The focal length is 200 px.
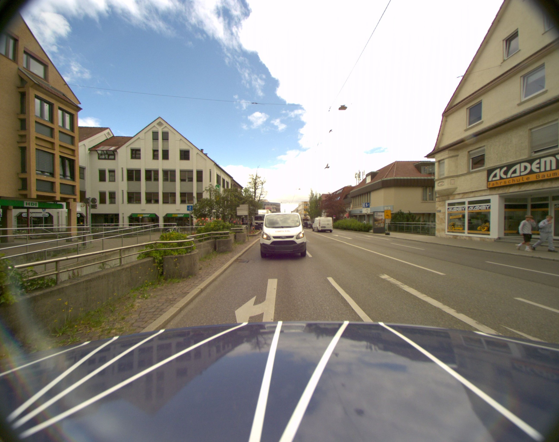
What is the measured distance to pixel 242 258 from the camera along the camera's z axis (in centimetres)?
899

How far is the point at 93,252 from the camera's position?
39.6 ft

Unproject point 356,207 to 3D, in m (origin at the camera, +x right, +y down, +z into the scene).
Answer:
(16.47, -3.47, 42.72)

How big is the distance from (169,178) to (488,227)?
35254 millimetres

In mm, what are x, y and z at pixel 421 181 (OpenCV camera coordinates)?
(21465, -6386, 29939)

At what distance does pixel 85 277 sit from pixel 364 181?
45.9 metres

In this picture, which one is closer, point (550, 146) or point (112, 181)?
point (550, 146)

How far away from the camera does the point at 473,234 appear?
13.9 meters

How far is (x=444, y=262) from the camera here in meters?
7.44

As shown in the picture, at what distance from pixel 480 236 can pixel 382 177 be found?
22.2 m

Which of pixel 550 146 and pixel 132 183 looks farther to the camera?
pixel 132 183

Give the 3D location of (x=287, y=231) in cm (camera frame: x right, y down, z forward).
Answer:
(30, 32, 807)

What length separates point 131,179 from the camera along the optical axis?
34141 millimetres

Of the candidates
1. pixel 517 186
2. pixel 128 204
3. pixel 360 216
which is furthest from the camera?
pixel 360 216

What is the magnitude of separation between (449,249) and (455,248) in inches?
12.0

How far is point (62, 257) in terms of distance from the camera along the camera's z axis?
36.0ft

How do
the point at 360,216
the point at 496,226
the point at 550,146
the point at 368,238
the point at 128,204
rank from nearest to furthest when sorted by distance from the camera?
1. the point at 550,146
2. the point at 496,226
3. the point at 368,238
4. the point at 128,204
5. the point at 360,216

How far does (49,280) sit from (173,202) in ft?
99.1

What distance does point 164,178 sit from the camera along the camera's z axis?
29.8 meters

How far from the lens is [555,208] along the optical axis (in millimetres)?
11029

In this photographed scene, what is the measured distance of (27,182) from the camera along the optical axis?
11751 mm

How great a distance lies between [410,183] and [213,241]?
31.6 meters

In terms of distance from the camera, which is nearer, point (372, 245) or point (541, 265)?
point (541, 265)
